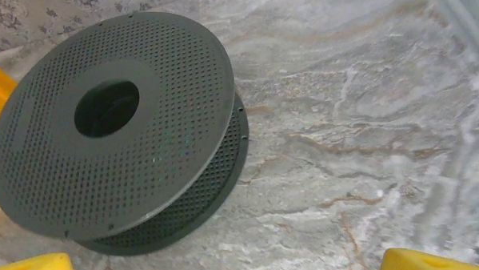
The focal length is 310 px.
<question>To drag a cursor across this photo from the perforated spool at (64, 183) to the thin flange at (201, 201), which way would you move the mouse, left or right?
a) left b) right</question>
<answer>b</answer>
<question>If a person has spotted the perforated spool, is looking rightward in the picture the right advice for finding the thin flange?
a) no b) yes</question>
<answer>b</answer>
